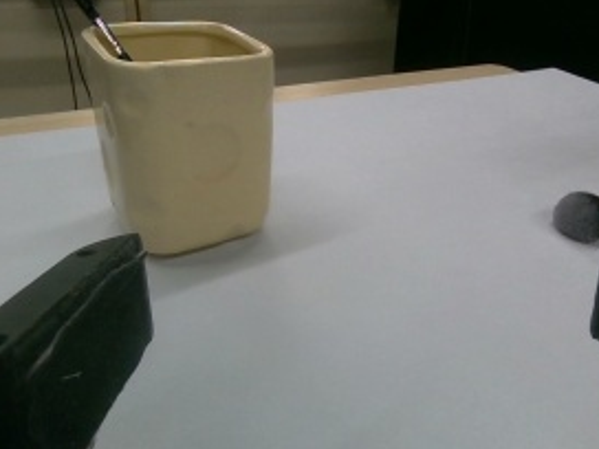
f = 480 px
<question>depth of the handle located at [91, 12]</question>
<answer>~24.8 cm.</answer>
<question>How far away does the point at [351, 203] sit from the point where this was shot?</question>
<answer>~33.1 cm.</answer>
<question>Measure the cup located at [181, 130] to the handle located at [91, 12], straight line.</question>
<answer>~8.4 cm.</answer>
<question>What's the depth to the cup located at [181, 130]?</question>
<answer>~22.9 cm.</answer>
